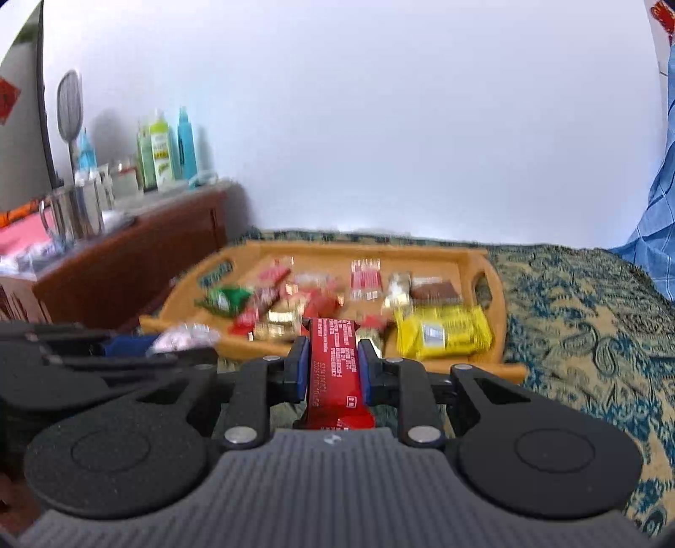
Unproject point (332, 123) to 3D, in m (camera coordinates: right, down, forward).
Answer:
(-0.004, -0.303, 0.605)

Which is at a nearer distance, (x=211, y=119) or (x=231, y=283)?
(x=231, y=283)

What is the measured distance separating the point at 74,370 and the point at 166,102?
2.831 feet

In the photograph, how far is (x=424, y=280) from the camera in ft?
1.220

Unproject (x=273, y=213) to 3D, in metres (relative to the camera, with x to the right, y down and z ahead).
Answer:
(-0.147, -0.133, 0.735)

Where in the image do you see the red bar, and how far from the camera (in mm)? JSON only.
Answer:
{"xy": [336, 370], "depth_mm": 119}

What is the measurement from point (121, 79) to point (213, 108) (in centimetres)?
44.5

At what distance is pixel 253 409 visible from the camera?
6.6 centimetres

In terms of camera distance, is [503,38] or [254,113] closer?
[503,38]

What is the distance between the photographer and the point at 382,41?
19.65 inches

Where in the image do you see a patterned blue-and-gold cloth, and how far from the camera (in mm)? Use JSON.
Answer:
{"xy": [590, 321], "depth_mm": 272}

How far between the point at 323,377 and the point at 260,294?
25.2 cm

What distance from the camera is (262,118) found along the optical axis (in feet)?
2.106

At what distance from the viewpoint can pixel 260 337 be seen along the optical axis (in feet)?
0.895

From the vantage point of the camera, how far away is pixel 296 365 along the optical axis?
0.102 m

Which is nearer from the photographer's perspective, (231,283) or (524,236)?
(231,283)

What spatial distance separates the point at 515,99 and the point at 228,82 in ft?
2.082

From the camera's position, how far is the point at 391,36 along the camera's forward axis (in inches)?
19.24

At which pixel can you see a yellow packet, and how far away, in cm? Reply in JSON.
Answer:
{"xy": [443, 332], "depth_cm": 24.8}

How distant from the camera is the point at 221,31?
0.570 meters
